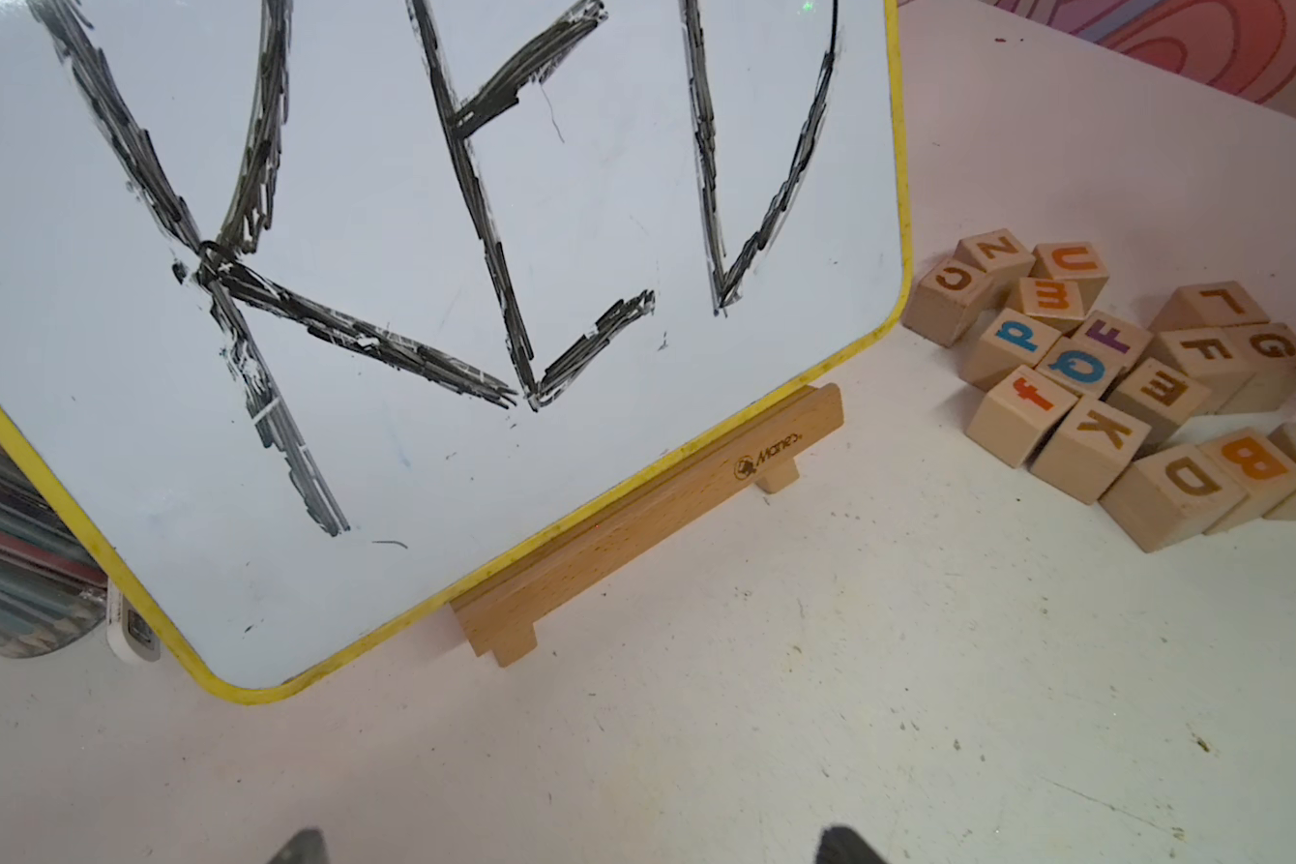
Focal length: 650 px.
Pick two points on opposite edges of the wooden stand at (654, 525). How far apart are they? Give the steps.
Actual size: about 18.5 cm
Edges: (469, 640), (842, 410)
Apparent size = sqrt((842 - 469)^2 + (640 - 410)^2) = 438 px
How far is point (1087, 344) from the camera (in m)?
0.320
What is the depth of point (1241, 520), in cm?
28.4
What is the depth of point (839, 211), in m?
0.279
